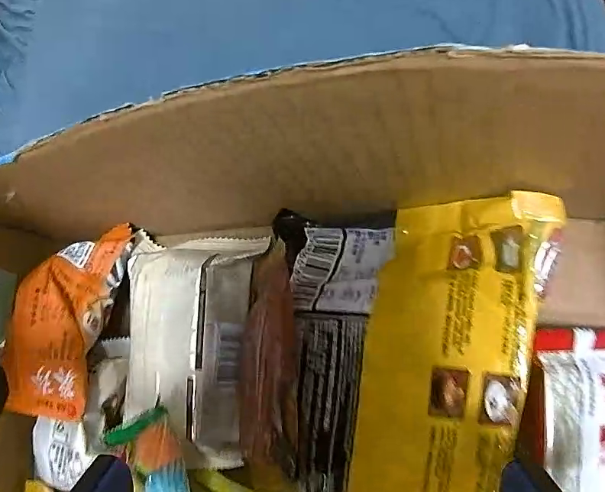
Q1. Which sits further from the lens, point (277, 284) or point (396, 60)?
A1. point (277, 284)

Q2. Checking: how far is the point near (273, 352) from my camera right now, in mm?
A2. 189

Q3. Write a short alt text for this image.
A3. Assorted colourful packets packed side by side in an open cardboard box, with blue cloth behind it.

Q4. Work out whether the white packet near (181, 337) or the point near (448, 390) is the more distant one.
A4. white packet

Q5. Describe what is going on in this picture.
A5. An open cardboard box holds a mix of packaged items in orange, silver, black, yellow and other colours, standing close together. Blue fabric is visible beyond the far edge of the box. Dark shapes at the bottom edge look like the tips of a gripper.

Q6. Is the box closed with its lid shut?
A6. No, the box is open and its contents can be seen.

